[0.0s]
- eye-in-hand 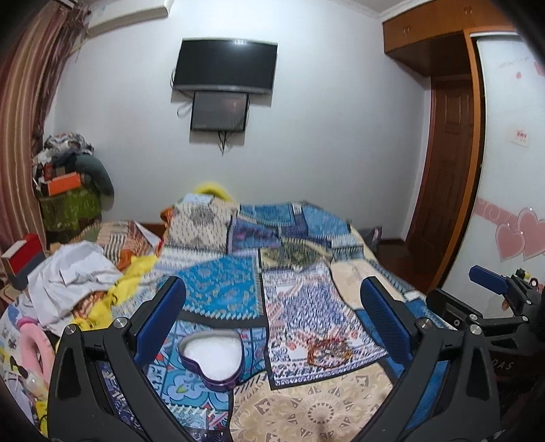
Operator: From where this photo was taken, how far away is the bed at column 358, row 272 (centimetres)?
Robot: 51.7 cm
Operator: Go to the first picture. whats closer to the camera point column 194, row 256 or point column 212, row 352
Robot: point column 212, row 352
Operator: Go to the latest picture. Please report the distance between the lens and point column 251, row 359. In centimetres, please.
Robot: 27.2 cm
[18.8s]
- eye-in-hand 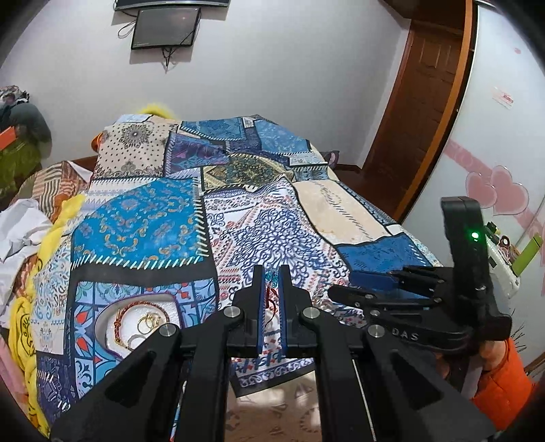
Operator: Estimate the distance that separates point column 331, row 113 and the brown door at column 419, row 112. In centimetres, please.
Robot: 86.1 cm
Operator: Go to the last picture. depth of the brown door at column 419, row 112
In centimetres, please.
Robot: 137.6 cm
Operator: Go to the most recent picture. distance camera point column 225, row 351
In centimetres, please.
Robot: 6.2 cm
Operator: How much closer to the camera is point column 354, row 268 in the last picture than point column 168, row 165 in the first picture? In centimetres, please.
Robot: 118.2 cm
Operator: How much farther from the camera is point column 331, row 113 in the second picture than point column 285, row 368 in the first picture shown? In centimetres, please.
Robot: 146.9 cm
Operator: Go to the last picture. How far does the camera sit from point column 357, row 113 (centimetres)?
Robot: 178.2 cm
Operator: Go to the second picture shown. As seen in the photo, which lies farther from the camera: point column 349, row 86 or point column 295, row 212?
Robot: point column 349, row 86
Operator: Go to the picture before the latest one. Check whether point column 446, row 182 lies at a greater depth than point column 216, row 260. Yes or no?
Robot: yes
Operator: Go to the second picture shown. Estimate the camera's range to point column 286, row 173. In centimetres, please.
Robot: 51.7 cm
